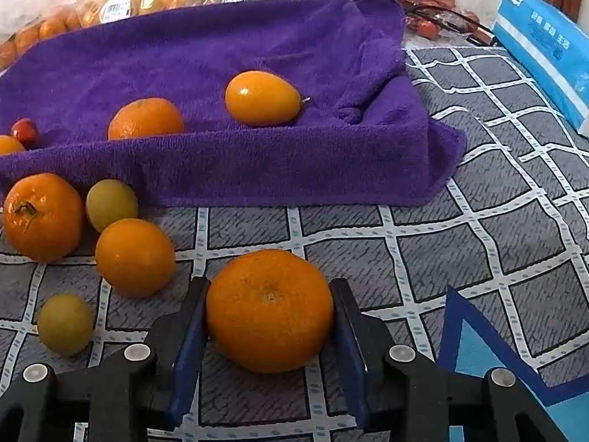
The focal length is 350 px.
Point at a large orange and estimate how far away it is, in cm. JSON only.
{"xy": [270, 312], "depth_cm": 9.1}
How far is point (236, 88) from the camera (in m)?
0.18
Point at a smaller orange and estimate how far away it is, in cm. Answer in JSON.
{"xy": [151, 116], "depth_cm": 16.4}
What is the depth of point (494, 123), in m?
0.20
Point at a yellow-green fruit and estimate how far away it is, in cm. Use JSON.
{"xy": [64, 317], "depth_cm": 11.0}
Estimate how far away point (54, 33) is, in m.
0.37
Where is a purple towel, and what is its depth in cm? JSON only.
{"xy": [364, 139], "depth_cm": 14.1}
